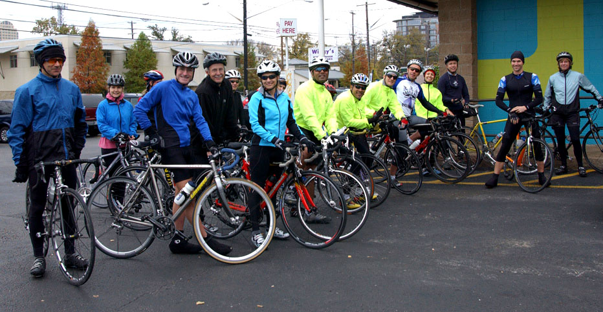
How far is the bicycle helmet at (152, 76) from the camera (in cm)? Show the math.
Edge pixels: (143, 76), (163, 76)
Actual span ~ 28.3 cm
Span in pixels = 163 - 143 = 20 px
Focal length ~ 550 px
Distance from the camera = focal length * actual span / span in pixels = 550 * 28.3 / 20 = 778.2 cm
